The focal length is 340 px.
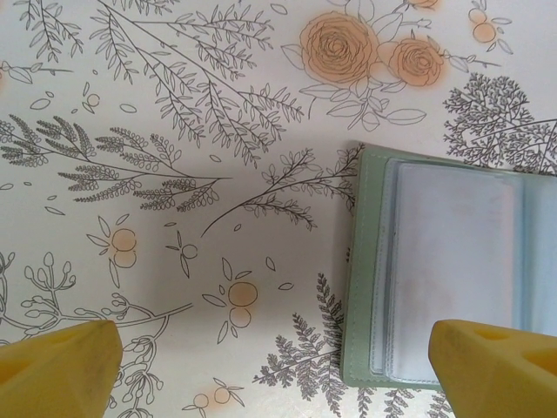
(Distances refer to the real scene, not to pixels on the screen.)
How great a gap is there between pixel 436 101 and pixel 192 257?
0.467 feet

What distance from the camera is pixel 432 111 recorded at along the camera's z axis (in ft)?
0.559

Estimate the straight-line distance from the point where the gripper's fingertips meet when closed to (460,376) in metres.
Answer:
0.045

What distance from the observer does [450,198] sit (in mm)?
156

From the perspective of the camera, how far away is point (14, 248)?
146 mm

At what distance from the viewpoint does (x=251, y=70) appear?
166 millimetres

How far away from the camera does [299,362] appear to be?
0.490 feet

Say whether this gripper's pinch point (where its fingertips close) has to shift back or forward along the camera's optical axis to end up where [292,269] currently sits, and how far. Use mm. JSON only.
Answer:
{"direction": "forward", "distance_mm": 61}

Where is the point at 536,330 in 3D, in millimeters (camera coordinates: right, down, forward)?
(115, 54, 151)

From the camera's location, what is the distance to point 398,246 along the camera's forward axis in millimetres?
156

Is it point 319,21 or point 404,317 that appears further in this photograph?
point 319,21

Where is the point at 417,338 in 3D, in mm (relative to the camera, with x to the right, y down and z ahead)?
(59, 56, 146)

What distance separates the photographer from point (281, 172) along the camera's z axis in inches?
6.30

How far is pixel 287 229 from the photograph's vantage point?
15.7cm

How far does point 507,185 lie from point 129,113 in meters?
0.181

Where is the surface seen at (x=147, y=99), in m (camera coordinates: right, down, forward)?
(-0.063, -0.052, 0.160)

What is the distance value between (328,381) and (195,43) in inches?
6.71

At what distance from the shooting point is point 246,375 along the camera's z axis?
0.482 feet

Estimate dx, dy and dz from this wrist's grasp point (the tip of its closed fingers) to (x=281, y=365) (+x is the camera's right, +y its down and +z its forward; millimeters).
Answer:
(-2, 34, 55)

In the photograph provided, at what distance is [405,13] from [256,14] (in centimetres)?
7.8

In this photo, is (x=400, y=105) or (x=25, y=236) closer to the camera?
(x=25, y=236)

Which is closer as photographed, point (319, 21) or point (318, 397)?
point (318, 397)

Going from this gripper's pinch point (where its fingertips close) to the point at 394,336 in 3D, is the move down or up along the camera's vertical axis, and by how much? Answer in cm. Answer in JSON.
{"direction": "down", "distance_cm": 2.1}

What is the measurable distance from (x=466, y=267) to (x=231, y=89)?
13.7cm

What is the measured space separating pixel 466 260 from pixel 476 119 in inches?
2.91
